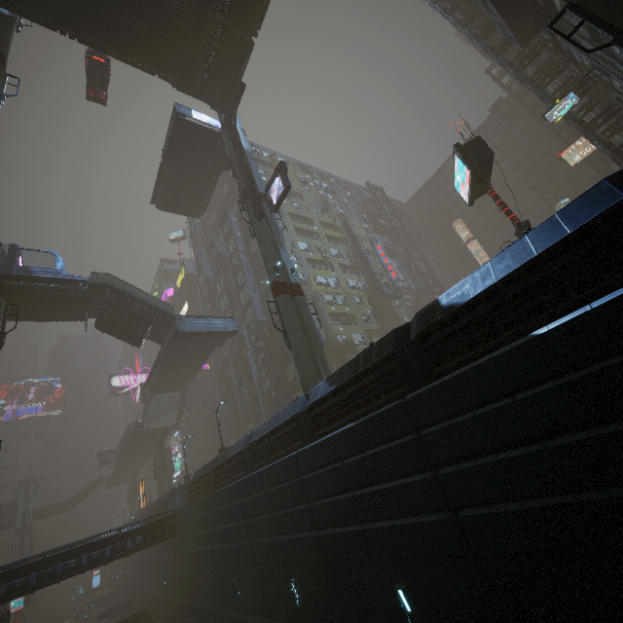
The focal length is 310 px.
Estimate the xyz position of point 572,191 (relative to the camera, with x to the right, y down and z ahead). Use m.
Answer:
(43.40, -19.96, 51.72)

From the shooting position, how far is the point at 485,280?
25.0 ft

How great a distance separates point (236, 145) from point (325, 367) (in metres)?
20.3

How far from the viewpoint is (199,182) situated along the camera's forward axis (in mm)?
33438

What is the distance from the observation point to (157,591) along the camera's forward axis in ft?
99.5

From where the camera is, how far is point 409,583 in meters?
8.47

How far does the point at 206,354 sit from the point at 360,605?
29393 mm

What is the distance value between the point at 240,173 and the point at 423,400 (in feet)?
76.0

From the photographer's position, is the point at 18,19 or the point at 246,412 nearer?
the point at 18,19

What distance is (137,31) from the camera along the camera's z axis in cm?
2209

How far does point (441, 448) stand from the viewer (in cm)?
766

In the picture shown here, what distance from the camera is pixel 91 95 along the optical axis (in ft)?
94.3

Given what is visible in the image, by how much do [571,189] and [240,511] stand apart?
66.5m

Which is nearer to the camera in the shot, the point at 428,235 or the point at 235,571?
the point at 235,571

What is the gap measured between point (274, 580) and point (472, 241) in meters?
66.0

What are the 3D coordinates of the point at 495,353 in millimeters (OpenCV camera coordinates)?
(4013, 921, 6777)

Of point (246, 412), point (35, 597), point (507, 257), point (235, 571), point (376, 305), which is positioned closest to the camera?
point (507, 257)

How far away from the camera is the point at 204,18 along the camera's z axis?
22.6 metres

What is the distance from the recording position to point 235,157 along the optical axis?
25969mm

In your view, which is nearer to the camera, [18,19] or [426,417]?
[426,417]

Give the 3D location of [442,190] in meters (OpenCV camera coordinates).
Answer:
(29.05, -26.89, 69.12)

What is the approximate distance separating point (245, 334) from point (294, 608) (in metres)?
27.6

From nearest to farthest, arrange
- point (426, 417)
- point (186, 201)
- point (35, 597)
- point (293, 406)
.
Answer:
point (426, 417) → point (293, 406) → point (186, 201) → point (35, 597)
